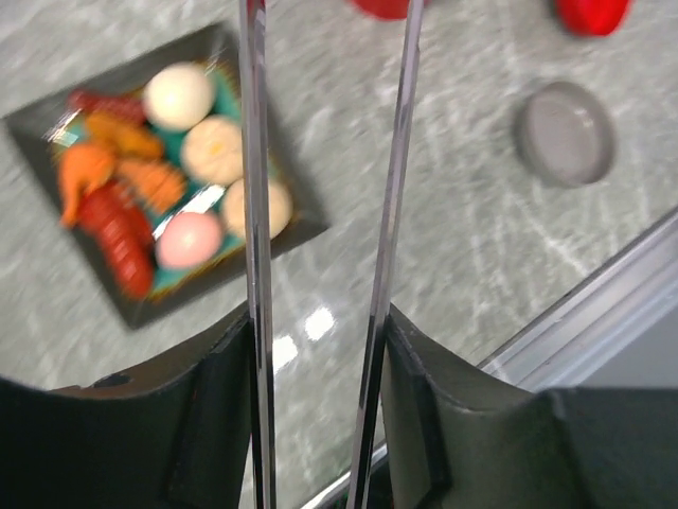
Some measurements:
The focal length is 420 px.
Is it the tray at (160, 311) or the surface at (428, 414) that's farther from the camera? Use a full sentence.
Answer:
Checking the tray at (160, 311) against the surface at (428, 414), the farther from the camera turns out to be the tray at (160, 311).
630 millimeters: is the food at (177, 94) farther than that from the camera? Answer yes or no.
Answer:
no
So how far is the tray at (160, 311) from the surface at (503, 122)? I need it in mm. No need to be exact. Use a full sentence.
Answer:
The distance of the tray at (160, 311) from the surface at (503, 122) is about 388 millimeters.
